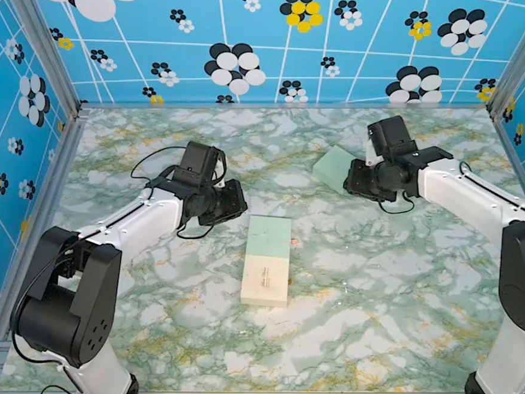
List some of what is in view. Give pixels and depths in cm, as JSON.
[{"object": "cream drawer jewelry box", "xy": [265, 281], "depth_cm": 88.1}]
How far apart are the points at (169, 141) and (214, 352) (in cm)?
53.4
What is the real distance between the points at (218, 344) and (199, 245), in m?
0.21
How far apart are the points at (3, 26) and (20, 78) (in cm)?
12.3
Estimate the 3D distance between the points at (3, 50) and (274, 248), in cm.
71.7
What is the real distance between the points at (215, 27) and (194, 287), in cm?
60.6
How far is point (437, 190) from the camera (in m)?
0.64
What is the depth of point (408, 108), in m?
1.24
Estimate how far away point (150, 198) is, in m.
0.64
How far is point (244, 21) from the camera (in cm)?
106.8
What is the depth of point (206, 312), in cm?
87.6
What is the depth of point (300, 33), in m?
1.09
